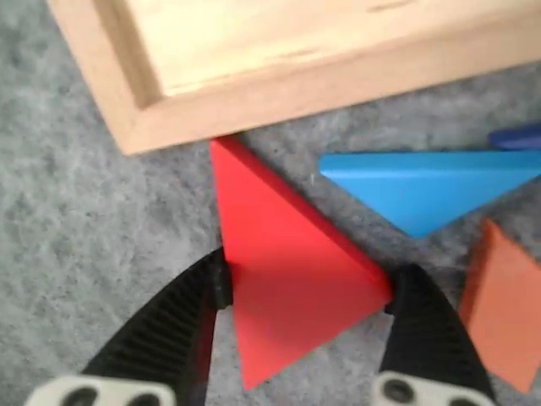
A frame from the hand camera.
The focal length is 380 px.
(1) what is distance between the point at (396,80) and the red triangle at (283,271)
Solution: It comes to 5.7 cm.
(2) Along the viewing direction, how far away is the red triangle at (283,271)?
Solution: That's 10.7 cm.
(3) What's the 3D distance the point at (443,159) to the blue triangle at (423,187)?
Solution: 0.8 cm
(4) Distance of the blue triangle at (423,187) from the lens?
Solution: Depth: 9.0 cm.
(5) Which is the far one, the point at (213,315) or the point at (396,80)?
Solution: The farther one is the point at (213,315).
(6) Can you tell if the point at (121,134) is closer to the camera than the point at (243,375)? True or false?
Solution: true
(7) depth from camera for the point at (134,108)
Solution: Estimated at 8.8 cm.
